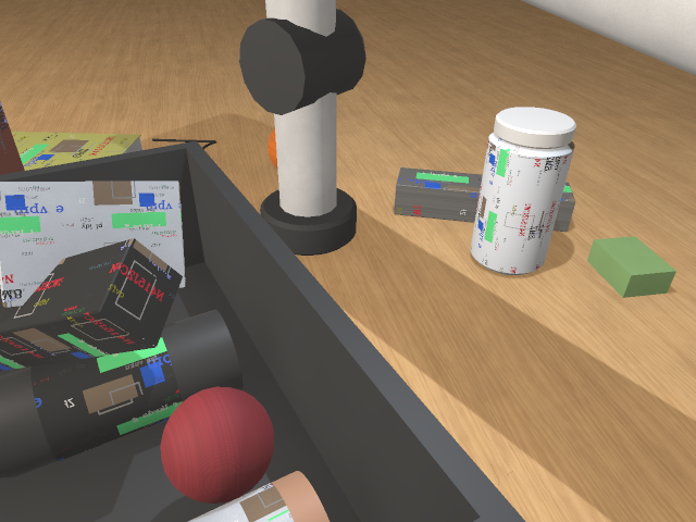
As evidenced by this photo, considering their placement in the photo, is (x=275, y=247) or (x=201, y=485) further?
(x=275, y=247)

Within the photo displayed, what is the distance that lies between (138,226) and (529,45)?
130.3 centimetres

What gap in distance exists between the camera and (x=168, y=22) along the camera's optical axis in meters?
1.553

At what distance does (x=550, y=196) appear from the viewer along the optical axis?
46.1 cm

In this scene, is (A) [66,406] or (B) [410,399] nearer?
(B) [410,399]

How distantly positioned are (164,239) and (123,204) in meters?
0.032

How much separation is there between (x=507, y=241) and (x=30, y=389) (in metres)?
0.385

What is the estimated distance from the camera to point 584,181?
68.9 centimetres

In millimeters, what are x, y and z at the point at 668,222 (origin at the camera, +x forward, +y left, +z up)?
(601, -362, 44)

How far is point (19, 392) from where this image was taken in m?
0.302

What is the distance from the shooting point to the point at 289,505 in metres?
0.249

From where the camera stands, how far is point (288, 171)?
0.508 meters

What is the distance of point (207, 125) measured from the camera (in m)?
0.842

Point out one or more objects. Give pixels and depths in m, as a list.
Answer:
- block (631,266): 0.481 m
- jar (521,188): 0.455 m
- ball (218,445): 0.248 m
- box (82,226): 0.306 m

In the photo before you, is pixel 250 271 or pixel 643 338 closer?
pixel 250 271

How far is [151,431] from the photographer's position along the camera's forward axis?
0.352 m

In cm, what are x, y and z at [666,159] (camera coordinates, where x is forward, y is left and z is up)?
(75.2, -45.0, 14.4)

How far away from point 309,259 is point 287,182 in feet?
0.258
